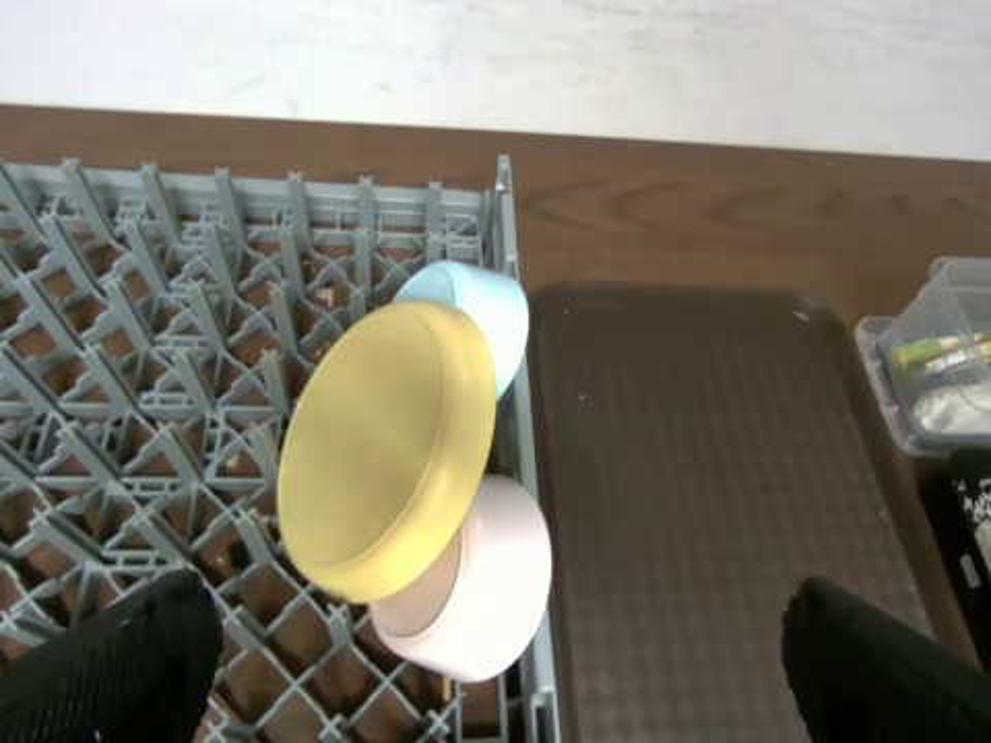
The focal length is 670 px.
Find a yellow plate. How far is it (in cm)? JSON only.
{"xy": [387, 442], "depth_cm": 36.2}
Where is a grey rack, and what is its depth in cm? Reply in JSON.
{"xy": [93, 316], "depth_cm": 51.5}
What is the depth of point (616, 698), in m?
0.43
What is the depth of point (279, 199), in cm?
57.9
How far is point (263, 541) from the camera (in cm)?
43.4
